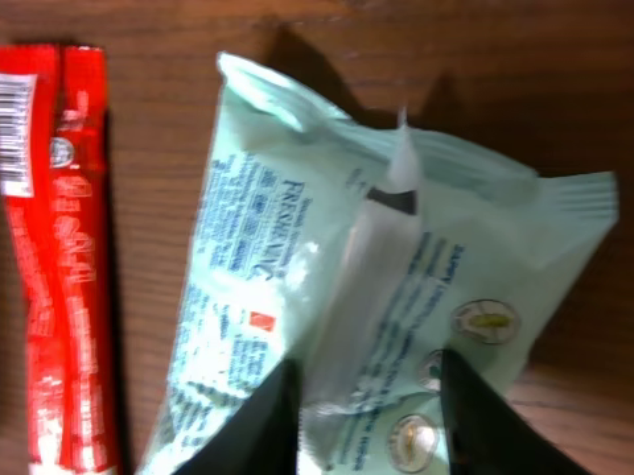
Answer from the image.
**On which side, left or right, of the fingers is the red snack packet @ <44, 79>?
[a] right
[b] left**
[b] left

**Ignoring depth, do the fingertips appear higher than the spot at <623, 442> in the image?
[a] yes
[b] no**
[a] yes

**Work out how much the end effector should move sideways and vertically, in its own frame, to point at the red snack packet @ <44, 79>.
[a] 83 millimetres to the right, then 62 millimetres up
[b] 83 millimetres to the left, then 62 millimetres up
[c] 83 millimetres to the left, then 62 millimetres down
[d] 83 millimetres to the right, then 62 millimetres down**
[b] 83 millimetres to the left, then 62 millimetres up

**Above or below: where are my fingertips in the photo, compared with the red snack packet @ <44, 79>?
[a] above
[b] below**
[b] below

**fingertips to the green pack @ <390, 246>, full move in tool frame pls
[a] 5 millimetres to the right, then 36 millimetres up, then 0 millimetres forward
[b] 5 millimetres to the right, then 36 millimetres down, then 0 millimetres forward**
[a] 5 millimetres to the right, then 36 millimetres up, then 0 millimetres forward

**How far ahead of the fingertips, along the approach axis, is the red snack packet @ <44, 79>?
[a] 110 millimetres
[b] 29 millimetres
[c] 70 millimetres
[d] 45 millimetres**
[d] 45 millimetres

